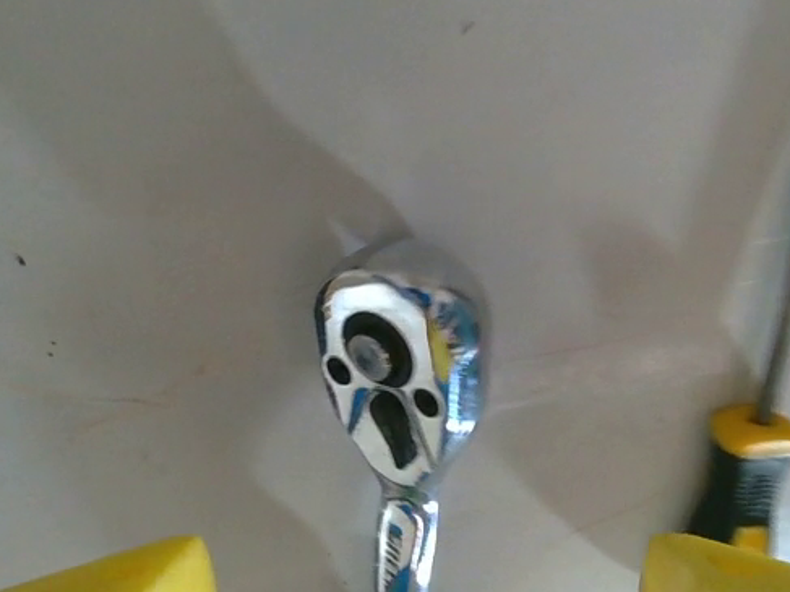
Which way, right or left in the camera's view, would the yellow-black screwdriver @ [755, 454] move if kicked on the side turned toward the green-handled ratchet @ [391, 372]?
Right.
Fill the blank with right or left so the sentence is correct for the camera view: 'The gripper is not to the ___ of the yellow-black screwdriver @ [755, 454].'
Right.
